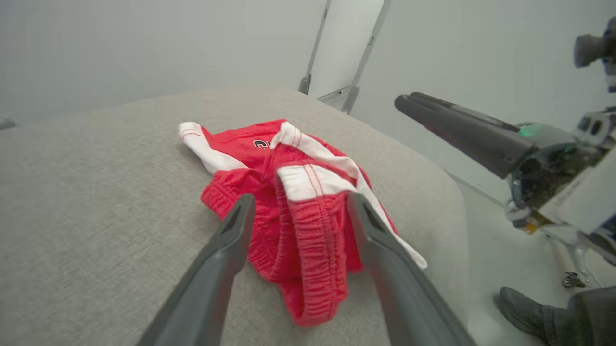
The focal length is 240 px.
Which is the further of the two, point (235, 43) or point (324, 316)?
point (235, 43)

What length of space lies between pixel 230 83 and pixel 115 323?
2.572ft

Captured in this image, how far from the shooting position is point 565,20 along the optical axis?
0.642 metres

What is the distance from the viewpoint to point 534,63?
0.723 metres

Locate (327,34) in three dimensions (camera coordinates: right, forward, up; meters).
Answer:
(0.085, 1.000, 0.638)

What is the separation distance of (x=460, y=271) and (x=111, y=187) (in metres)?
0.345

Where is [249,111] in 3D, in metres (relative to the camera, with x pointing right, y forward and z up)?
(-0.096, 0.387, 0.119)

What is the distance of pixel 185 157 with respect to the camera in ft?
0.807

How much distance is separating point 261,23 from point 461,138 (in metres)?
0.794

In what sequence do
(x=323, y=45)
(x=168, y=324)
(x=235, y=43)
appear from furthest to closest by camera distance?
1. (x=323, y=45)
2. (x=235, y=43)
3. (x=168, y=324)

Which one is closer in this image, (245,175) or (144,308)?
(144,308)

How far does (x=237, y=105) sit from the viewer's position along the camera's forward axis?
0.393 meters

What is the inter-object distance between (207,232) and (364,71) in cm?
98.6

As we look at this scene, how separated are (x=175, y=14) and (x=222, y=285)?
0.684m

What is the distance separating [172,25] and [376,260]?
69.7cm

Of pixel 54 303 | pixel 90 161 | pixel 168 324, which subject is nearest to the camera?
pixel 168 324

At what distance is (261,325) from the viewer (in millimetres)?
153

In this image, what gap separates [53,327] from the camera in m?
0.115

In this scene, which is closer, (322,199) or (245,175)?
(322,199)

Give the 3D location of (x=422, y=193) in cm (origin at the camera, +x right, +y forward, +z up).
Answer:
(17.5, 36.0, -1.5)

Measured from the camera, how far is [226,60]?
0.718m

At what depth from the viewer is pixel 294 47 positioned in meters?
0.909

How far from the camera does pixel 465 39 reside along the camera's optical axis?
0.772 m
